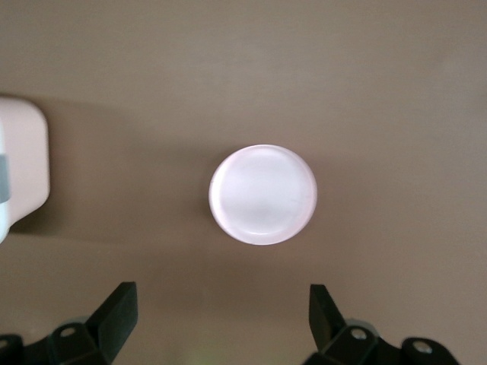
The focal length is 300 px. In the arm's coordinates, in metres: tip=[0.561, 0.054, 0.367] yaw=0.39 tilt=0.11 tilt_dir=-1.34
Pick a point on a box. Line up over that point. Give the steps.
Box: pixel (23, 167)
Where the gripper would land: (240, 170)
Offset right in the picture ≈ -0.322 m
Offset up in the picture ≈ 0.024 m
Picture right, in the arm's axes = (cos(yaw), sin(yaw)) = (cos(0.39), sin(0.39)) = (0.925, 0.380)
Picture up, in the arm's axes = (-sin(yaw), cos(yaw)) = (-0.380, 0.925)
Move = offset right * picture right + offset up * picture up = -0.322 * (0.925, 0.380) + 0.024 * (-0.380, 0.925) = (-0.307, -0.100) m
New position = tip + move = (0.561, 0.054) + (-0.307, -0.100) = (0.254, -0.046) m
Length of the move = sqrt((-0.307)^2 + (-0.100)^2) = 0.323 m
Already lined up (within 0.02 m)? 0.323 >= 0.02, so no
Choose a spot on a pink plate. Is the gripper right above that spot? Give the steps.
Pink plate: pixel (262, 194)
Where the gripper would land: (240, 170)
Offset right in the picture ≈ 0.040 m
Offset up in the picture ≈ -0.043 m
Picture right, in the arm's axes = (cos(yaw), sin(yaw)) = (cos(0.39), sin(0.39)) = (0.925, 0.380)
Picture up, in the arm's axes = (-sin(yaw), cos(yaw)) = (-0.380, 0.925)
Move = offset right * picture right + offset up * picture up = 0.040 * (0.925, 0.380) + (-0.043) * (-0.380, 0.925) = (0.053, -0.025) m
New position = tip + move = (0.561, 0.054) + (0.053, -0.025) = (0.614, 0.029) m
Length of the move = sqrt(0.053^2 + (-0.025)^2) = 0.059 m
Lined up (within 0.02 m)? 0.059 >= 0.02, so no
